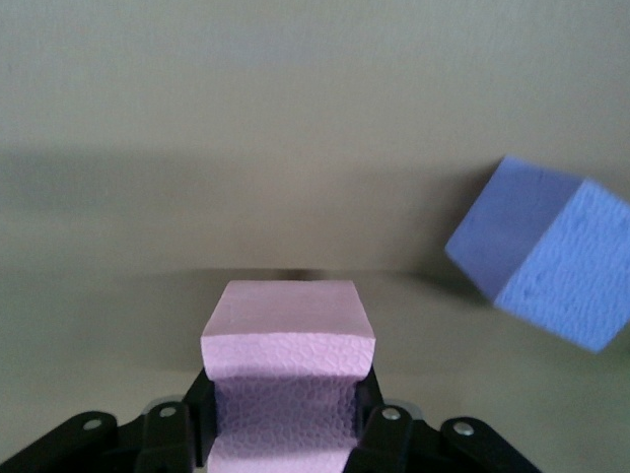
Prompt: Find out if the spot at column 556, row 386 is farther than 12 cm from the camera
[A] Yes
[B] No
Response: [A]

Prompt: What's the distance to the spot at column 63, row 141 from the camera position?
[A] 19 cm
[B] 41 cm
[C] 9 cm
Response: [A]

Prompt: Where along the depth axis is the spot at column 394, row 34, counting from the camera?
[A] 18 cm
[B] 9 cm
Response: [A]

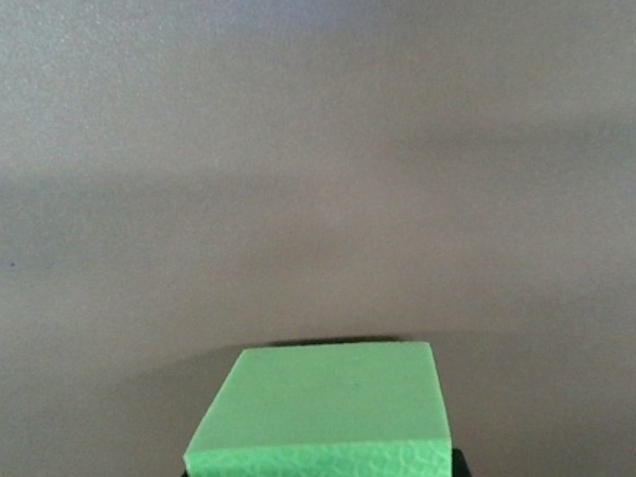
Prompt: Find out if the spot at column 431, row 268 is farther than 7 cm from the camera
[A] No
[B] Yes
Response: [B]

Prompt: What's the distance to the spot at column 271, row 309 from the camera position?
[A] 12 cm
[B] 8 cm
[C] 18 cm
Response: [C]

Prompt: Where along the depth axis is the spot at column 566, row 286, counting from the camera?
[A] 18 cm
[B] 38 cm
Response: [A]

